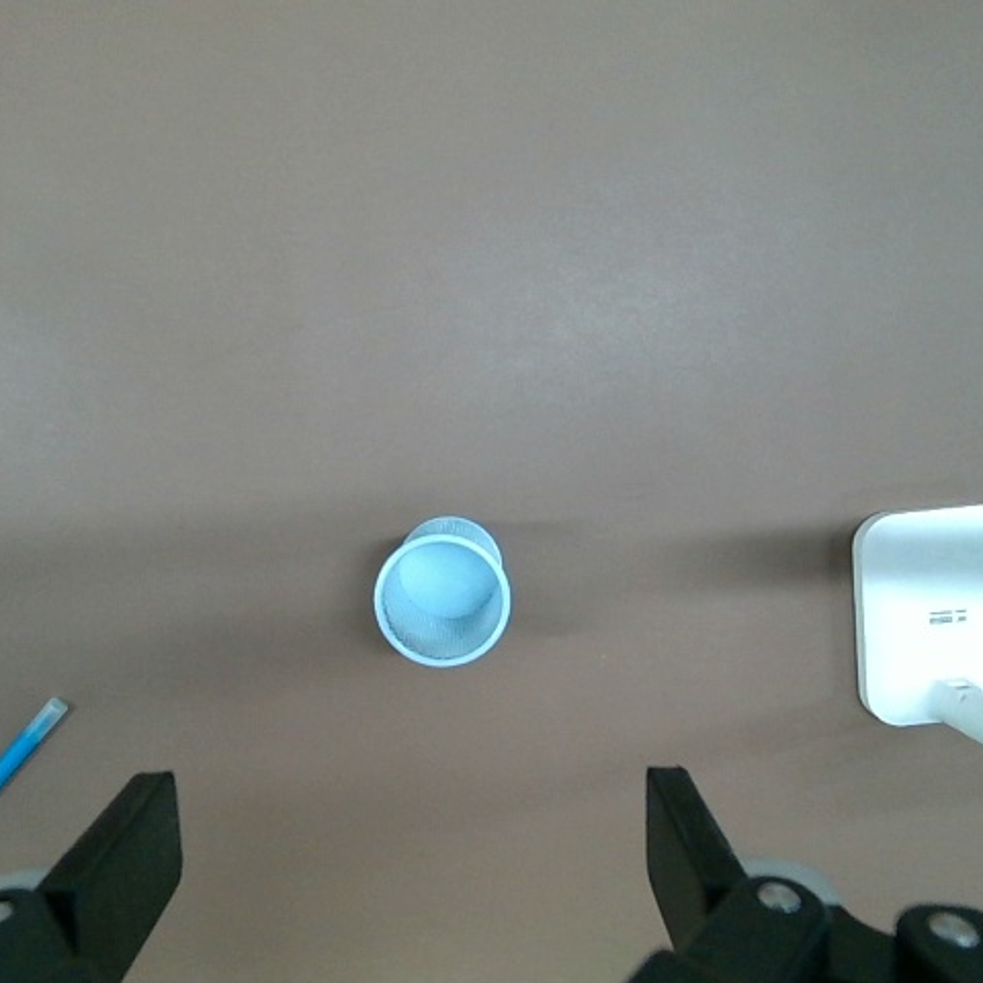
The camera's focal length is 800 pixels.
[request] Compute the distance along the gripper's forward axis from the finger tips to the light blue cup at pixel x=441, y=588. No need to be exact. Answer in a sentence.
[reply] The light blue cup at pixel x=441, y=588 lies ahead of the gripper tips, along the gripper axis, by 43 cm.
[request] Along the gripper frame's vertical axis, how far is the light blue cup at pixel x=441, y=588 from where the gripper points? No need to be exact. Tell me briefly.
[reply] Move the gripper 6 cm down.
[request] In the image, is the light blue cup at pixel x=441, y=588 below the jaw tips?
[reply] No.
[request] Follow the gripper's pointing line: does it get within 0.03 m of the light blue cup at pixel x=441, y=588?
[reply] No
